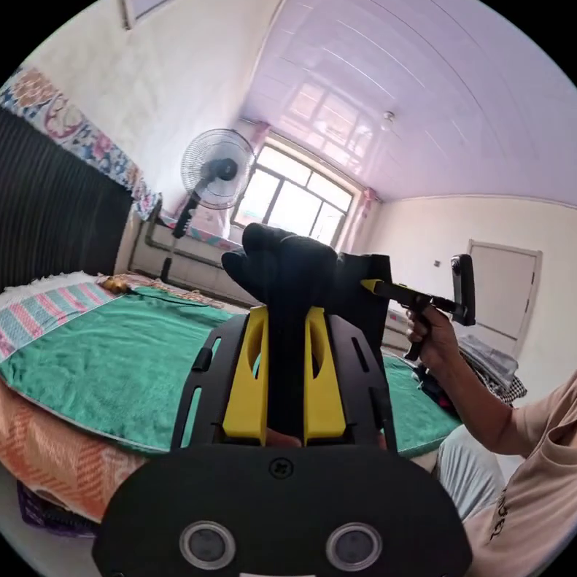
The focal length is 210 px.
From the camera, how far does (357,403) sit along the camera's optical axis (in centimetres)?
6.6

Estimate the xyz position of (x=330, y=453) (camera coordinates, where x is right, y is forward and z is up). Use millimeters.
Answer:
(12, 45, -45)

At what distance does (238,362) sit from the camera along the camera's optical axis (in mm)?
83

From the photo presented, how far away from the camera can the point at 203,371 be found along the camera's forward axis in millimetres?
78

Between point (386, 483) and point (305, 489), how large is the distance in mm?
23

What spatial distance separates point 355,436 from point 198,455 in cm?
5.0

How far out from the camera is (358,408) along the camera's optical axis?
6.4cm

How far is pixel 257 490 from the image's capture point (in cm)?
3.5

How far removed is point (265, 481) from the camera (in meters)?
0.038

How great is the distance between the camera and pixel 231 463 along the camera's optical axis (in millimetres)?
41

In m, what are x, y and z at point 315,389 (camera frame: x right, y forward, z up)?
(0.010, 0.072, -0.038)

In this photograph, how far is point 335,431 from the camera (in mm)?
57

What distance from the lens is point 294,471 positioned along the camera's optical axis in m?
0.040

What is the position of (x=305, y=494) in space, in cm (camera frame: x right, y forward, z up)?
(0.4, 3.5, -5.1)
